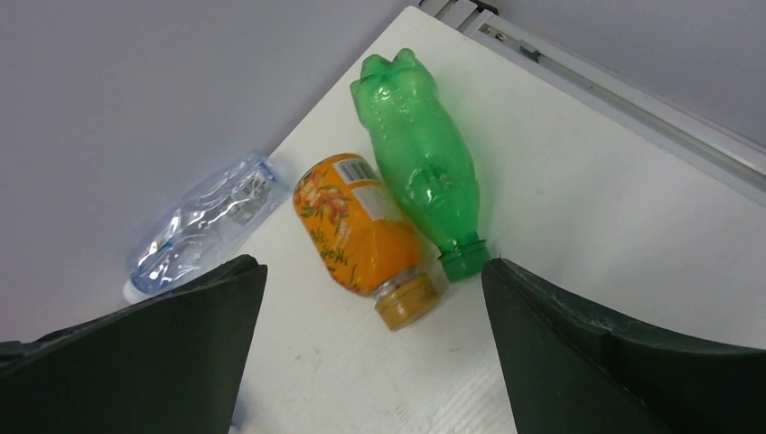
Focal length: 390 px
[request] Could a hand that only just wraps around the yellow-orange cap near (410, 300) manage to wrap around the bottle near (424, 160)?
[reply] no
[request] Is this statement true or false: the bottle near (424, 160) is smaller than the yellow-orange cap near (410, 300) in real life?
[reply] false
